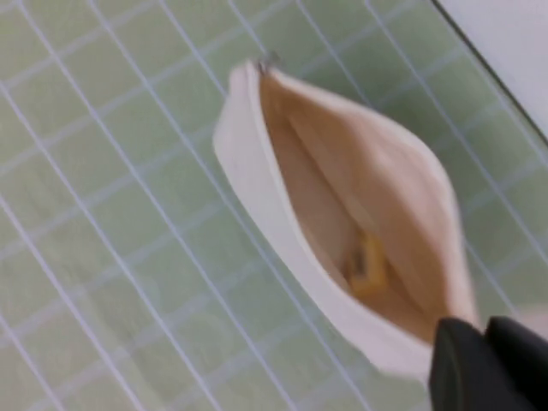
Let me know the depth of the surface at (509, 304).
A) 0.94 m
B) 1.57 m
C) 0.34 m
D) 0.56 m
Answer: C
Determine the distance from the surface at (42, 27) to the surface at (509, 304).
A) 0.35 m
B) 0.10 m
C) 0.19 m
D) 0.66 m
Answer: A
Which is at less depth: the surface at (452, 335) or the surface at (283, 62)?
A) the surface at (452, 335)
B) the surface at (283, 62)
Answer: A
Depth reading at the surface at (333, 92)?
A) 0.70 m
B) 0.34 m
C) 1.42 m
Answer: B
